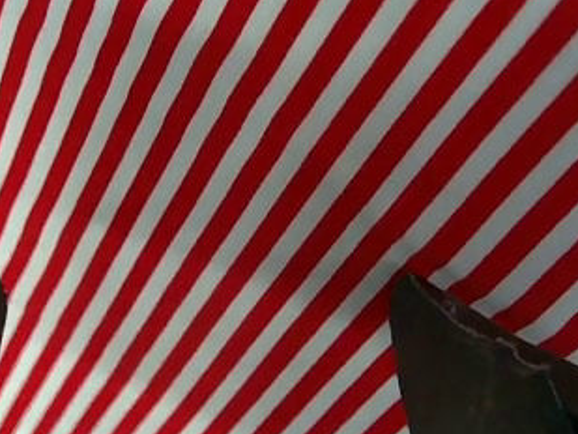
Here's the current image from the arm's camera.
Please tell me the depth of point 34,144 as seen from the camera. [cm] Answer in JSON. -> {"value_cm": 16.3}
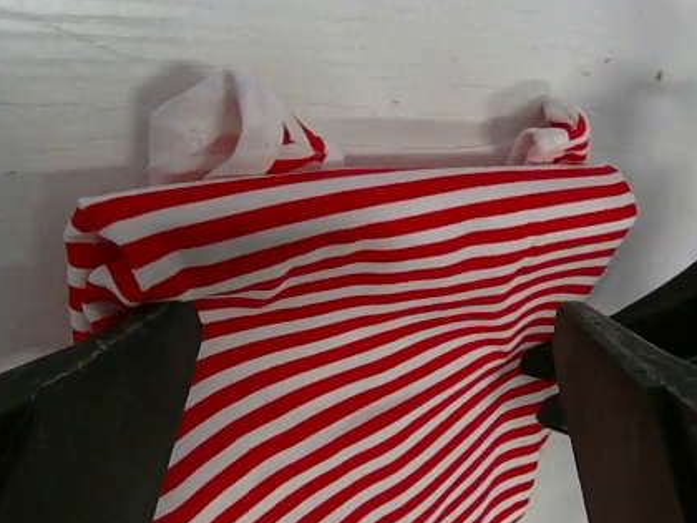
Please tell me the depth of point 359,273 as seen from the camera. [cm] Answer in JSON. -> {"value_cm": 17.8}
